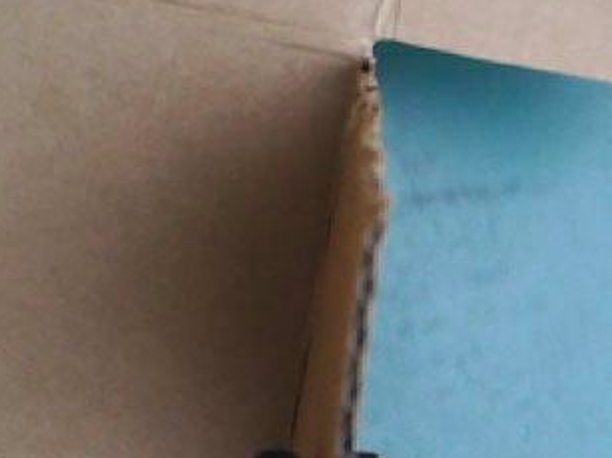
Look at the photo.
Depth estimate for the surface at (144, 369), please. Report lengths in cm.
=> around 19.4 cm
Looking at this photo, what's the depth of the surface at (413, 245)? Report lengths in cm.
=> around 20.9 cm
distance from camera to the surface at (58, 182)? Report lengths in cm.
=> around 18.7 cm
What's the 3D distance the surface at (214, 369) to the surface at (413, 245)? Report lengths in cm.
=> around 5.0 cm
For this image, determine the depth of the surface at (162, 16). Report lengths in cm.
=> around 19.1 cm
